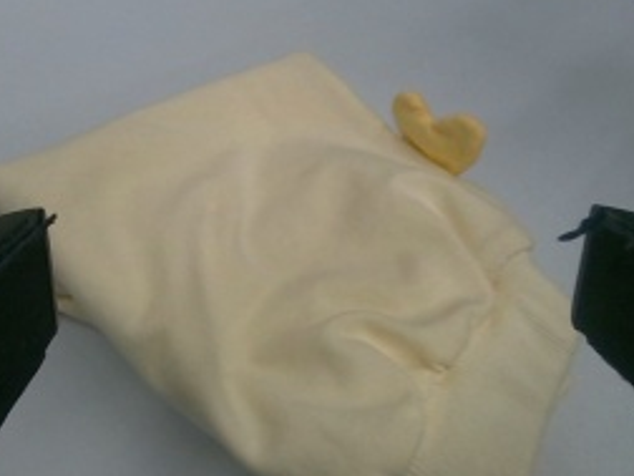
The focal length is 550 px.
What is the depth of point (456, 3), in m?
0.376
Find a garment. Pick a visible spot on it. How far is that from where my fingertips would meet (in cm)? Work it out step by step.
Where the fingertips would meet: pixel (303, 230), depth ≈ 11.4 cm
Garment: pixel (305, 278), depth ≈ 18.7 cm
Ahead = object depth - fingertip depth = 18.7 - 11.4 = 7.3 cm
Right of the fingertips ≈ 0.7 cm
Down from the fingertips ≈ 2.1 cm
Total distance = √(ahead² + right² + down²) = √(7.3² + 0.7² + 2.1²) = 7.6 cm
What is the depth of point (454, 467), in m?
0.136
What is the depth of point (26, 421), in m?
0.180
